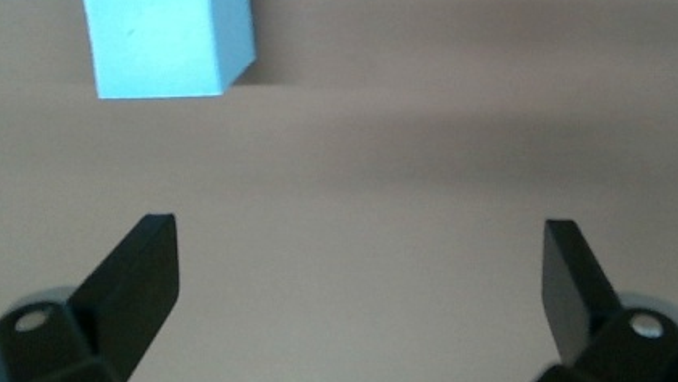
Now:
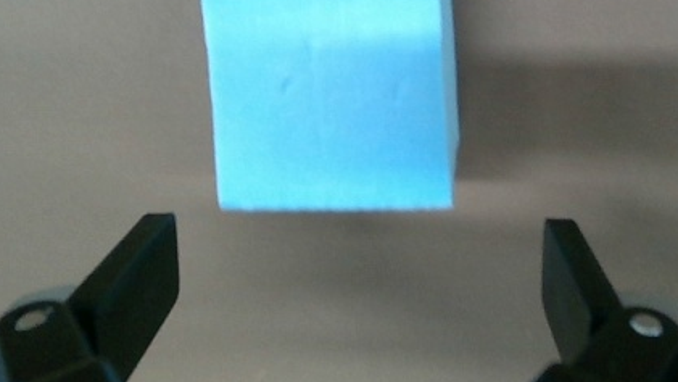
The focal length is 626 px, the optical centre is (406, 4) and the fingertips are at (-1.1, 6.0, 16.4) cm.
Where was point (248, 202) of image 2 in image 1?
[115, 94]
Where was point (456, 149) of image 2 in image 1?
[247, 65]
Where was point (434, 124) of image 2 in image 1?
[208, 53]
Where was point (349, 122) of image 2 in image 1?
[166, 52]
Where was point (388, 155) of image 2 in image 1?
[187, 69]
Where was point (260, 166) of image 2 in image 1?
[120, 76]
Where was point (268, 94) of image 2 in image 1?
[122, 38]
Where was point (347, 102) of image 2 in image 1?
[164, 41]
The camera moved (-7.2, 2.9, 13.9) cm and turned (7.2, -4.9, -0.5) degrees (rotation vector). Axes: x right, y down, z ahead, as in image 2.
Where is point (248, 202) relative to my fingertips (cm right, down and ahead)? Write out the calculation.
Match in image 1: (115, 94)
Lens distortion: small
Without the rotation = (115, 94) rotated by (-7.2, 4.9, 0.5) degrees = (170, 169)
Disparity in x = 170 - 248 = -78 px
Pixels from centre = 170 - 406 = -236 px
Depth = (focal length · move right - pixels from centre · move ahead) / disparity = (626 · (-7.2) - (-236) · 13.9) / (-78) = (-4507.2 - (-3280.4)) / (-78) = -1226.8 / (-78) = 15.7 cm
Right of the camera = (x - centre x) · depth / focal length = (248 - 406) · 15.7 / 626 = -4.0 cm
Down from the camera = (y - centre y) · depth / focal length = (202 - 4) · 15.7 / 626 = 5.0 cm
Offset = (right, down, depth) - fingertips = (-4.0, 5.0, 15.7) - (-1.1, 6.0, 16.4) = (-2.9, -1.0, -0.7) cm
Would the fingertips close on that exact spot? maybe
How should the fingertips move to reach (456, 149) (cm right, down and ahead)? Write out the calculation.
Match in image 1: (247, 65)
Lens distortion: small
Without the rotation = (247, 65) rotated by (-7.2, 4.9, 0.5) degrees = (300, 143)
Disparity in x = 300 - 456 = -156 px
Pixels from centre = 300 - 406 = -106 px
Depth = (focal length · move right - pixels from centre · move ahead) / disparity = (626 · (-7.2) - (-106) · 13.9) / (-156) = (-4507.2 - (-1473.4)) / (-156) = -3033.8 / (-156) = 19.4 cm
Right of the camera = (x - centre x) · depth / focal length = (456 - 406) · 19.4 / 626 = 1.5 cm
Down from the camera = (y - centre y) · depth / focal length = (149 - 4) · 19.4 / 626 = 4.5 cm
Offset = (right, down, depth) - fingertips = (1.5, 4.5, 19.4) - (-1.1, 6.0, 16.4) = (2.6, -1.5, 3.0) cm
Would the fingertips close on that exact spot? no
